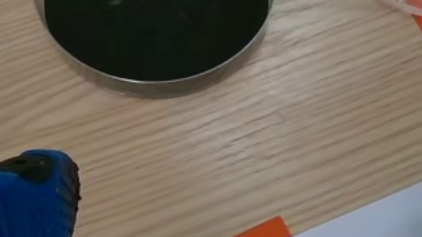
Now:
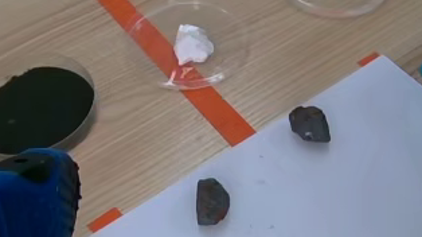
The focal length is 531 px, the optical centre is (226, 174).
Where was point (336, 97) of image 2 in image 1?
out of view
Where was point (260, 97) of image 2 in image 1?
out of view
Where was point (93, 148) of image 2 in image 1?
[253, 91]
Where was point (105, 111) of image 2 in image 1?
[283, 23]
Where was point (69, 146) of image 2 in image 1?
[210, 79]
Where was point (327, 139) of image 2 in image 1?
out of view
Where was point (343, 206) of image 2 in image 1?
out of view
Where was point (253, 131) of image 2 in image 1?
out of view
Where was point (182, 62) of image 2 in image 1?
out of view
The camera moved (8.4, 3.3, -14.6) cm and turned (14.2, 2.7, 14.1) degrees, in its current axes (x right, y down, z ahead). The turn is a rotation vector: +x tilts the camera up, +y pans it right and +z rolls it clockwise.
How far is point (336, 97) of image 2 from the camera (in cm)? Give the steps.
Match in image 1: out of view, so can't triangulate
Depth ≈ 36.0 cm
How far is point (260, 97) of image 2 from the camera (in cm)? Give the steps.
Match in image 1: out of view, so can't triangulate
Depth ≈ 36.1 cm
